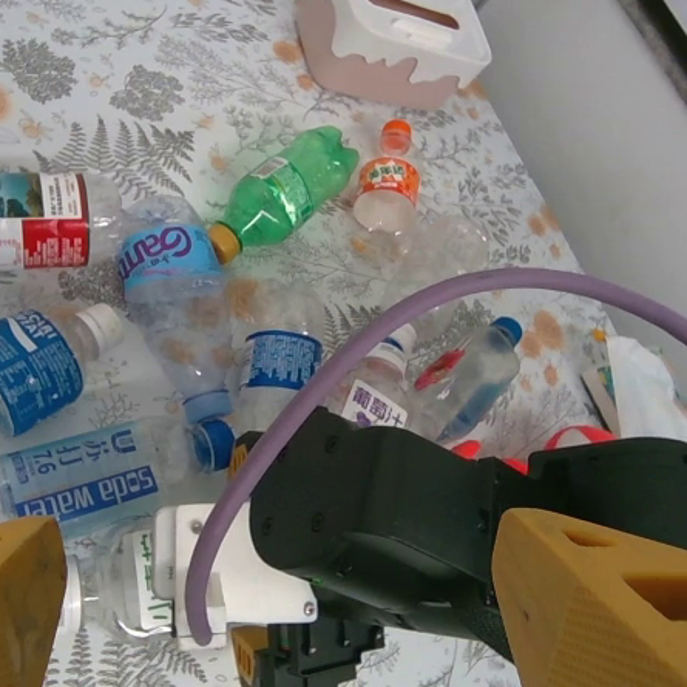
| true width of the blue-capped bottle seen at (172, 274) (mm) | 76 |
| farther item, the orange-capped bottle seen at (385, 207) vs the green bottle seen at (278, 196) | orange-capped bottle |
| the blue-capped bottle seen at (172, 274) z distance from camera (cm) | 41.7 |
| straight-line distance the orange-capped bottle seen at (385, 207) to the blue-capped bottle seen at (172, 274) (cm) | 23.1 |
